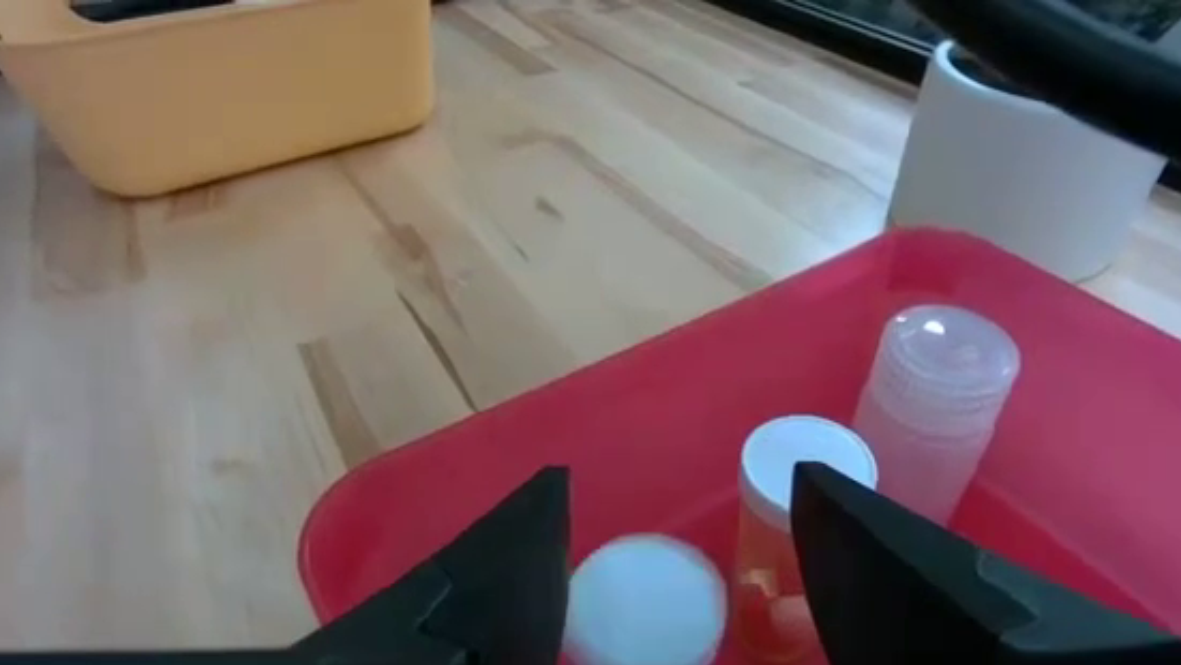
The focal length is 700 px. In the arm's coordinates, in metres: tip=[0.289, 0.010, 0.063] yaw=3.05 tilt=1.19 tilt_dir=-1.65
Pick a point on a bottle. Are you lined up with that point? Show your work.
Bottle: pixel (639, 623)
Where the gripper would land if lowered straight down: (696, 557)
Gap right in the image ≈ -0.010 m
Gap up in the image ≈ -0.012 m
Image right, in the arm's axes = (cos(yaw), sin(yaw)) = (cos(3.05), sin(3.05)) = (-0.996, 0.091)
Image up, in the arm's axes = (-sin(yaw), cos(yaw)) = (-0.091, -0.996)
Move = gap right · image right + gap up · image up = -0.010 · (-0.996, 0.091) + (-0.012) · (-0.091, -0.996) = (0.011, 0.011) m
New position = tip + move = (0.289, 0.010) + (0.011, 0.011) = (0.300, 0.021) m
Length of the move = √(0.011² + 0.011²) = 0.016 m
Lined up (within 0.02 m)? 0.016 < 0.02, so yes
